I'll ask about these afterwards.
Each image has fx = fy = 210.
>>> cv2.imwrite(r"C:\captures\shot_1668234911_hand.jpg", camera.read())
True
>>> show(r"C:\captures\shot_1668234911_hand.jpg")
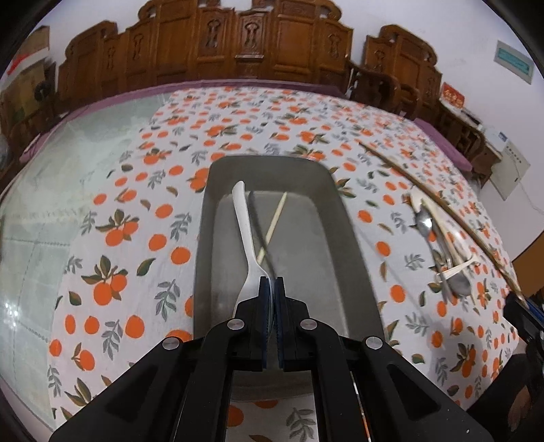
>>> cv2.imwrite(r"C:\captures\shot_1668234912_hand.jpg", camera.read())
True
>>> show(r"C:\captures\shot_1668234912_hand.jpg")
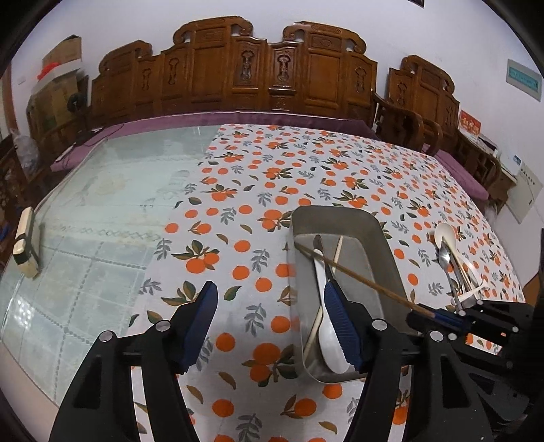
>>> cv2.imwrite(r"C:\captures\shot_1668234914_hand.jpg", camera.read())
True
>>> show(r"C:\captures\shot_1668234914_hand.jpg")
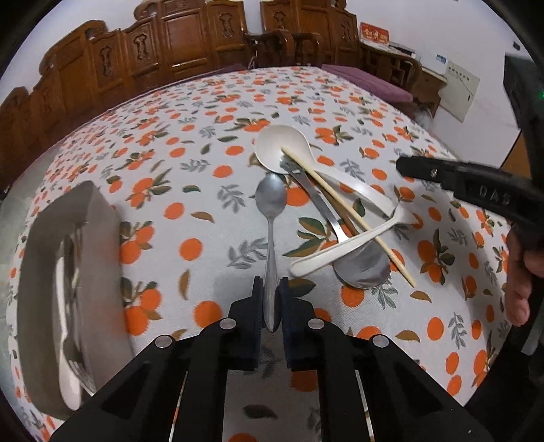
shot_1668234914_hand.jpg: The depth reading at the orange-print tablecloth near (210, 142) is 25.0 cm.
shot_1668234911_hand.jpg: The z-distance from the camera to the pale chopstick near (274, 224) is 22.1 cm.
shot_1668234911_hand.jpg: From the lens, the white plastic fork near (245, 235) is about 18.4 cm away.
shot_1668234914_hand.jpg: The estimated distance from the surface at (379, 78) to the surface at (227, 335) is 153.4 cm.
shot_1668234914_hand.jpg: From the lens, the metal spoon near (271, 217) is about 18.1 cm away.
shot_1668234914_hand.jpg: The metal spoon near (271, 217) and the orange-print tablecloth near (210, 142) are 15.0 cm apart.
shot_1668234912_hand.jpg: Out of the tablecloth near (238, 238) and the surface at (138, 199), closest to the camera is the tablecloth near (238, 238).
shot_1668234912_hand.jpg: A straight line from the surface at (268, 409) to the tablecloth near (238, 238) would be 22.3 cm long.
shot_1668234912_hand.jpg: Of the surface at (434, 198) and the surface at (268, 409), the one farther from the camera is the surface at (434, 198).
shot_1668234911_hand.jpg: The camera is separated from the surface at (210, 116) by 37.1 cm.
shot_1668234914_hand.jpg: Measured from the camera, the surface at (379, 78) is 94.9 cm away.
